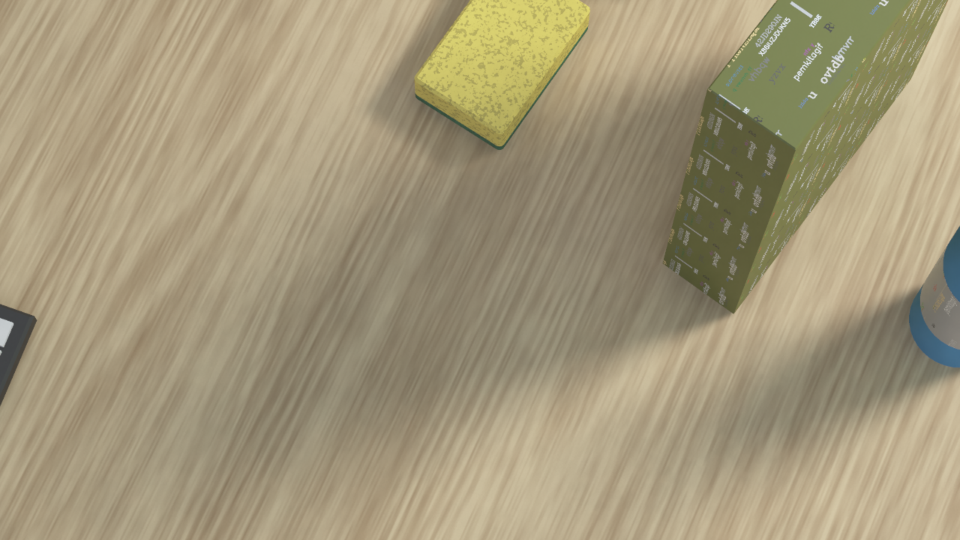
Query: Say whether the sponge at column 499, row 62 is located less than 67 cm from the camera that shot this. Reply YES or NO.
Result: NO
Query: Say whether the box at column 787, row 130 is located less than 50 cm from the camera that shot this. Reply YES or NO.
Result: NO
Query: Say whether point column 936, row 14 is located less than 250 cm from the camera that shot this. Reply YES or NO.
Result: YES
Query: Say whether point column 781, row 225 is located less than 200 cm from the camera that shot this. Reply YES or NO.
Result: YES
